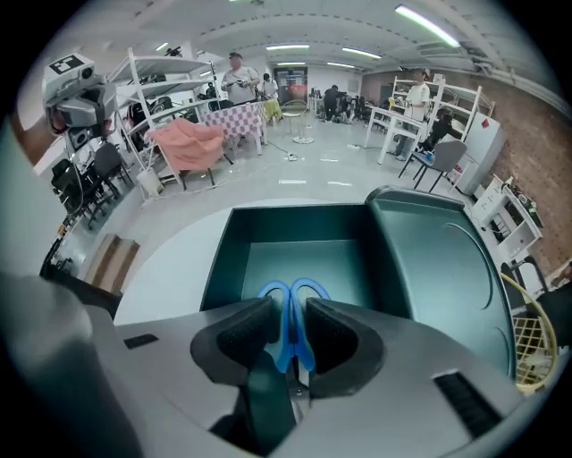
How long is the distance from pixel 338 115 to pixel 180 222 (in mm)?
6316

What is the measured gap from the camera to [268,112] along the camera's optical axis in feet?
11.503

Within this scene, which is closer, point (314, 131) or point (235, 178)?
point (235, 178)

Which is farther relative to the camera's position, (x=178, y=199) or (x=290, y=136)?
(x=290, y=136)

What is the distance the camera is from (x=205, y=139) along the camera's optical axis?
62.14 inches

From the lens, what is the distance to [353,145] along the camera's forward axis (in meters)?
2.540

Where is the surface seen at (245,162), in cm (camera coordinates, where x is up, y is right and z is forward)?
(119.9, -72.5, 211.0)

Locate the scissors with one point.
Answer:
(293, 344)

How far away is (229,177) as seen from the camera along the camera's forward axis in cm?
182.8

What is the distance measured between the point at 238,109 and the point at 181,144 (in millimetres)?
1072

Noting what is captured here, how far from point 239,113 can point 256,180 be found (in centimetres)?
119.6

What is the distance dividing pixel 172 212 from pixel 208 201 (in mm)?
565

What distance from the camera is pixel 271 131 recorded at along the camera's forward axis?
3.396 meters

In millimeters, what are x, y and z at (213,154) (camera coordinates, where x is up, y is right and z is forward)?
(1036, -988, 1517)

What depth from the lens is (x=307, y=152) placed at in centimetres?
223.5

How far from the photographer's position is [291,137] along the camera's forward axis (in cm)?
288.1

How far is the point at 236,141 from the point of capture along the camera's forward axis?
260.8 cm

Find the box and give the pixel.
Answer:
(223,258)

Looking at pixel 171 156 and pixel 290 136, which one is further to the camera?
pixel 290 136

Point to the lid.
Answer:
[438,268]
